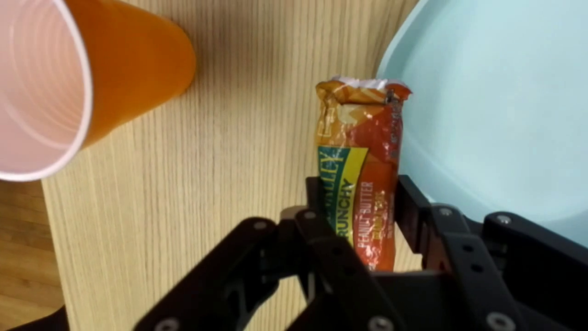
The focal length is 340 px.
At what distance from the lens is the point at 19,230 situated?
56.96 inches

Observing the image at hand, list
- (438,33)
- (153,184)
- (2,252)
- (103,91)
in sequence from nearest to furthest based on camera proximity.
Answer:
(103,91) < (438,33) < (153,184) < (2,252)

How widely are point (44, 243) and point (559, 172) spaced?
1.78m

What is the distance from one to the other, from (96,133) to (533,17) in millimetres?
233

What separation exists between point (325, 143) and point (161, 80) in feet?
0.33

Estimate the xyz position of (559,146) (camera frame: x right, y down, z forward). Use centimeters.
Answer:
(16.3, -1.2, 20.8)

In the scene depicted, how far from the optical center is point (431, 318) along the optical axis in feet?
0.27

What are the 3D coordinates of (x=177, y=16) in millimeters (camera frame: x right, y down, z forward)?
(-80, -100, 226)

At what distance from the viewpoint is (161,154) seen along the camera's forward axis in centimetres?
26.0

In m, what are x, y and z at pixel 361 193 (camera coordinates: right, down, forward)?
(0.031, 0.013, 0.160)

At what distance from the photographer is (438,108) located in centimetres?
21.4

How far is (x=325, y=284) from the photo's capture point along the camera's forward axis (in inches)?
3.37

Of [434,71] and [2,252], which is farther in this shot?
[2,252]

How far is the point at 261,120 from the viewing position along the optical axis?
238mm

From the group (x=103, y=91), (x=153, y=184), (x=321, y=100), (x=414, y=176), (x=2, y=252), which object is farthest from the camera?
(x=2, y=252)

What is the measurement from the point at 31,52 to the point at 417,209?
199 mm

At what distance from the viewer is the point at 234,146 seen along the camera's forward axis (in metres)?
0.25

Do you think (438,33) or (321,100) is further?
(438,33)

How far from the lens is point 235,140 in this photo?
24.5 centimetres

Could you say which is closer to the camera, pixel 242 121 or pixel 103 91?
pixel 103 91

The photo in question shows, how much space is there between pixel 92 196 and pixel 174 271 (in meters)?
0.09

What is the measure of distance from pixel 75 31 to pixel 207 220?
0.18 meters

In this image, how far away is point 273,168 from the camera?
0.25 metres
